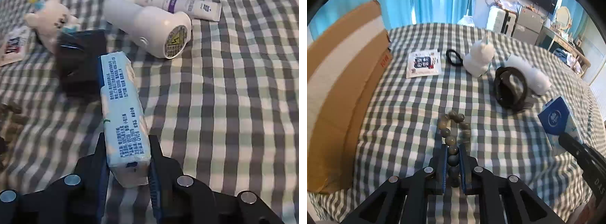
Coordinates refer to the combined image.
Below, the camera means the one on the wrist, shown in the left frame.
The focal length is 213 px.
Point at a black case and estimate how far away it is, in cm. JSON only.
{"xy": [78, 57], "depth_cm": 17.9}
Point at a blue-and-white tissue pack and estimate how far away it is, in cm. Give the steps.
Location: (123, 115)
Edge pixels: (103, 122), (144, 117)
Apparent span = √((144 - 103)² + (122 - 117)²) = 41 px
True span ≈ 2.1 cm
Distance = focal length × true span / apparent span = 213 × 2.1 / 41 = 10.9 cm
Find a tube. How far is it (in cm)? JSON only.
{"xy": [182, 6], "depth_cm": 21.3}
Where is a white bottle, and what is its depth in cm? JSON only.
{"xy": [148, 26], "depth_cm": 17.5}
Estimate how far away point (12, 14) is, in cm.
33.9
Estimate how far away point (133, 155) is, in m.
0.092
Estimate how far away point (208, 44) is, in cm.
18.5
